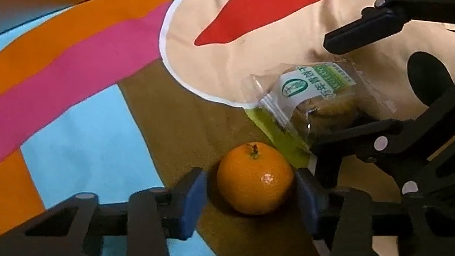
Query: Set the gripper width for the mandarin: how wide is it? Round it.
Result: About 4 cm across.
Query: depth of the mandarin
Round it.
Result: About 15 cm from the camera.
